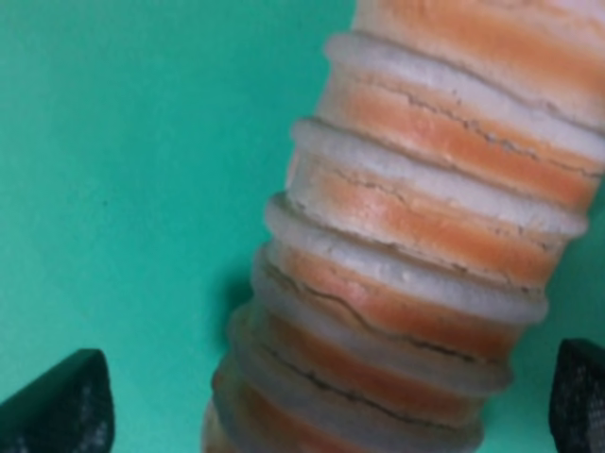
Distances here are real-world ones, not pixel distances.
the spot at pixel (1,40) / the spot at pixel (260,272) distance - 96mm
distant one of the spot at pixel (349,78), the spot at pixel (214,166) - the spot at pixel (214,166)
camera range to the spot at pixel (441,185) - 105mm
the spot at pixel (39,129)/the spot at pixel (260,272) closer to camera - the spot at pixel (260,272)
the spot at pixel (1,40) depth from viewpoint - 153mm
